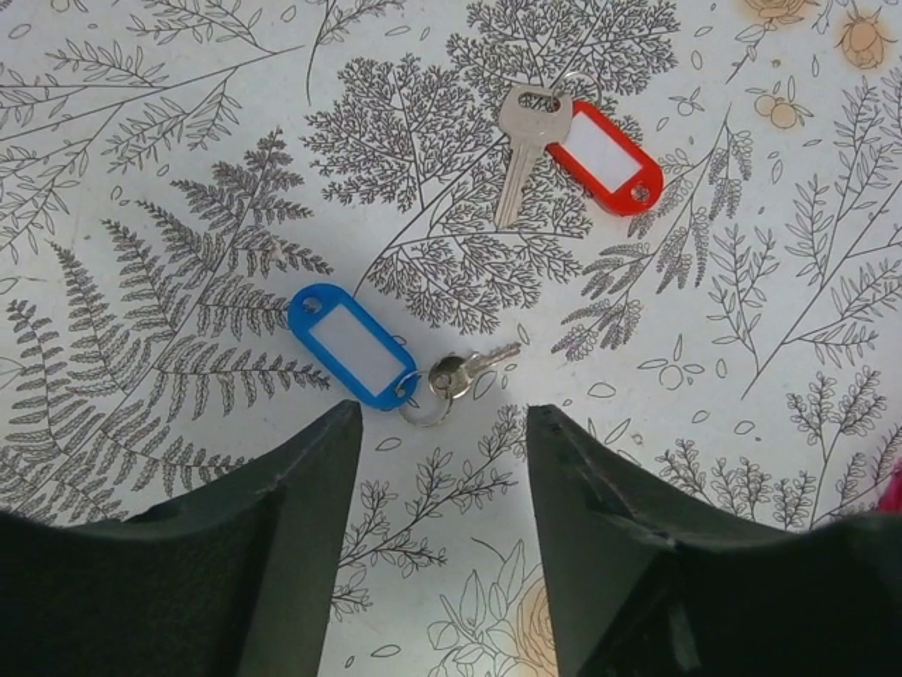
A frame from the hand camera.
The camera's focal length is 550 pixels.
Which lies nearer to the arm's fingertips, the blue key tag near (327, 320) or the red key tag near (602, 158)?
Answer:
The blue key tag
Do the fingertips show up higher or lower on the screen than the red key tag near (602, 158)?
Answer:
Lower
